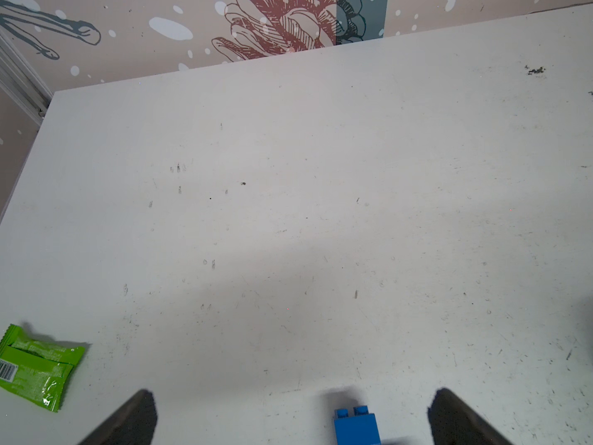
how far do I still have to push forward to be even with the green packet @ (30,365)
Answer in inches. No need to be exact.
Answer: 5 inches forward.
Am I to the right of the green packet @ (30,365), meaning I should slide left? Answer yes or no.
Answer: Yes
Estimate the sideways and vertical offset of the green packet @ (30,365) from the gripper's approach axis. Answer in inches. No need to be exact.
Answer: 10 inches left and 5 inches down.
